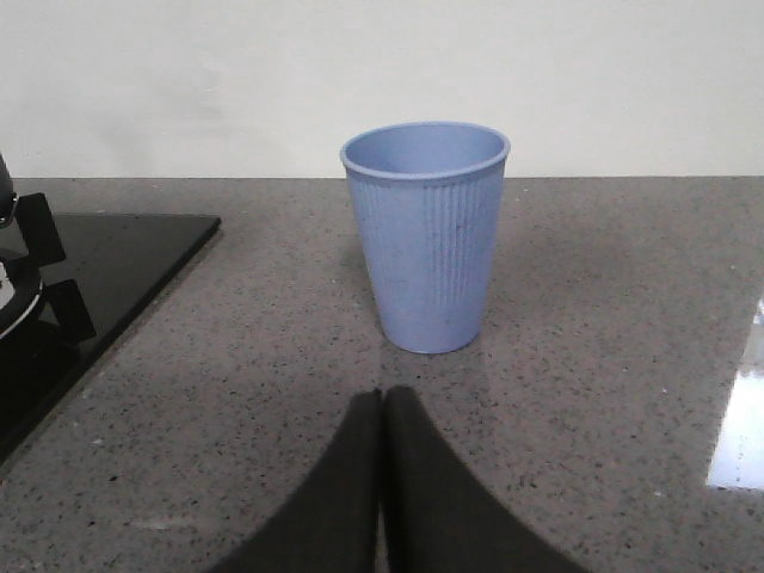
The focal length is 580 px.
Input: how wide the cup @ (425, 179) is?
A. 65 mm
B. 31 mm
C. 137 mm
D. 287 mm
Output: A. 65 mm
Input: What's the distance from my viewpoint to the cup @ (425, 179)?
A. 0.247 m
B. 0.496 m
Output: A. 0.247 m
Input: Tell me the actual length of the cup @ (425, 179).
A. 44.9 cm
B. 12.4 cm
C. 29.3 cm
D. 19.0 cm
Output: B. 12.4 cm
